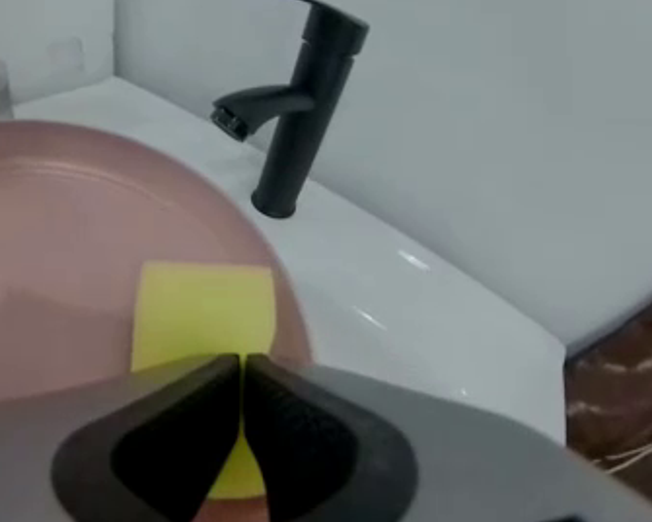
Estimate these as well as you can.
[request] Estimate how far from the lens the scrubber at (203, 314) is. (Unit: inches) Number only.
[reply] 4.7
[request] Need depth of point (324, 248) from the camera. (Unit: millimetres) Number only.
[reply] 273
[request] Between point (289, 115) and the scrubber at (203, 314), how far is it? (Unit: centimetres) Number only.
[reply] 16.0
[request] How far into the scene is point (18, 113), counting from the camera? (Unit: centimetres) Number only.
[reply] 21.0
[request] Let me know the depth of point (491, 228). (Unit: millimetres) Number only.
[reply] 300
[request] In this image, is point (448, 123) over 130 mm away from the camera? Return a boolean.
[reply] true
